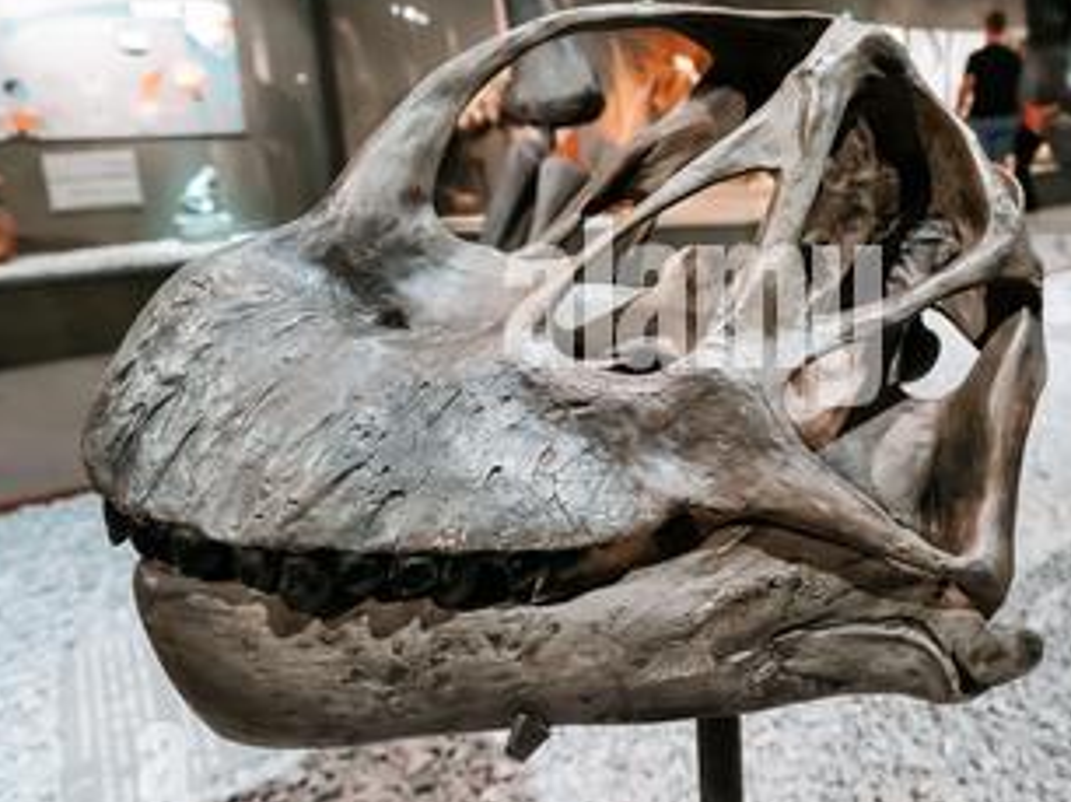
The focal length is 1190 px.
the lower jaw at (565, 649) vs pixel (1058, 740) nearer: the lower jaw at (565, 649)
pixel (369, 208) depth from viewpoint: 34.1 inches
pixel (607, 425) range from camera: 27.9 inches
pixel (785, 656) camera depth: 30.3 inches
